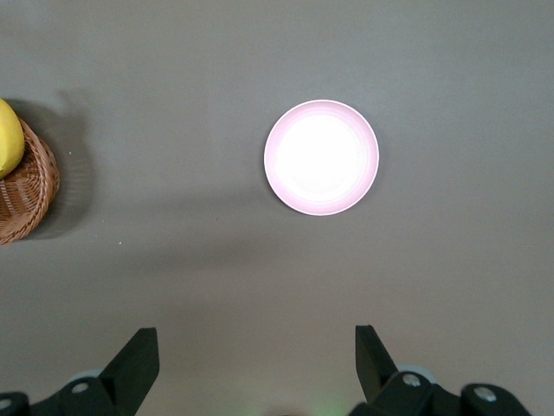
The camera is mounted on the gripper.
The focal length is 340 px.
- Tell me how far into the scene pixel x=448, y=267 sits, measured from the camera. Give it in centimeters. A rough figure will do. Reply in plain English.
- The distance from the camera to pixel x=448, y=267 is 62 cm.
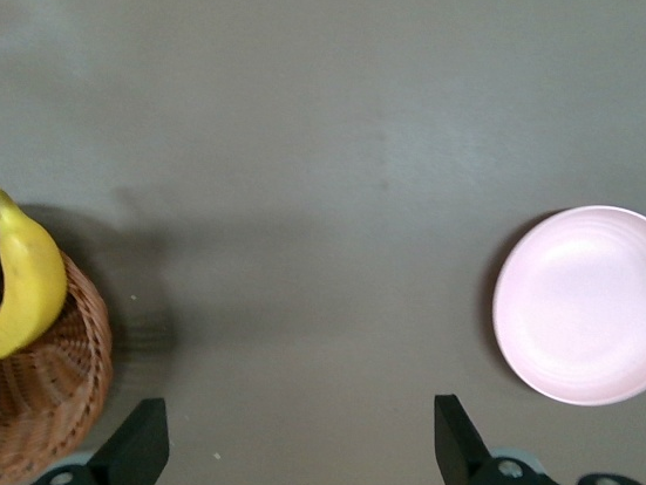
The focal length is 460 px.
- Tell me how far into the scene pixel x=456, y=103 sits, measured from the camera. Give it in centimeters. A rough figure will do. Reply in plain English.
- The distance from the camera to pixel x=456, y=103 is 44 cm.
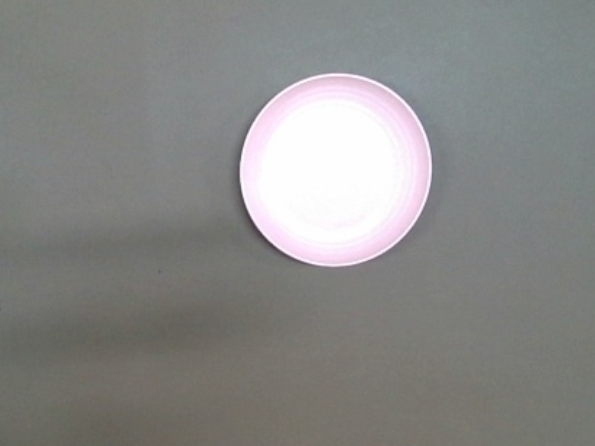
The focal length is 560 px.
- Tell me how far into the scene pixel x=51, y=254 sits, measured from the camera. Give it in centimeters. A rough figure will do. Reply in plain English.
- The distance from the camera to pixel x=51, y=254 is 59 cm.
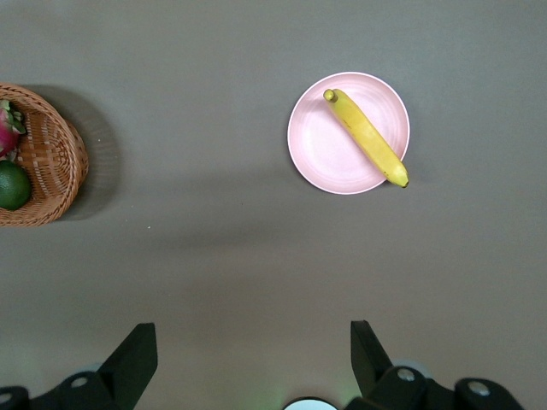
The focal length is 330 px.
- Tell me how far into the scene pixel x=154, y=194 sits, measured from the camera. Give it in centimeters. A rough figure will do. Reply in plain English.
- The distance from the camera to pixel x=154, y=194 is 62 cm.
